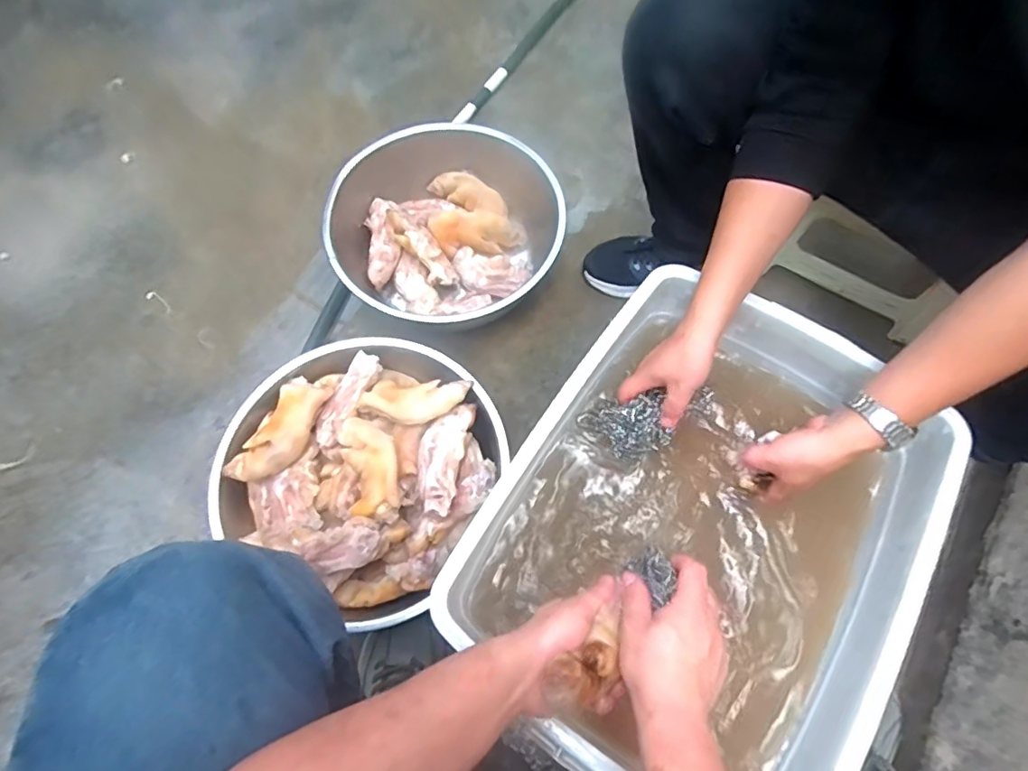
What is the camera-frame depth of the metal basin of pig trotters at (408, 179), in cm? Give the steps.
Opposite edges: (322, 226), (566, 226)
Real span across the line of sight ≈ 42.4 cm
Apparent span = 566 - 322 = 244 px
Focal length ≈ 560 px
Depth = focal length · real span / apparent span = 560 · 42.4 / 244 = 97.3 cm
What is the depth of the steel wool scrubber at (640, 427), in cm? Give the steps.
Opposite edges: (602, 415), (665, 393)
Real span across the line of sight ≈ 8.1 cm
Apparent span = √((665 - 602)² + (415 - 393)²) = 67 px
Depth = focal length · real span / apparent span = 560 · 8.1 / 67 = 67.7 cm
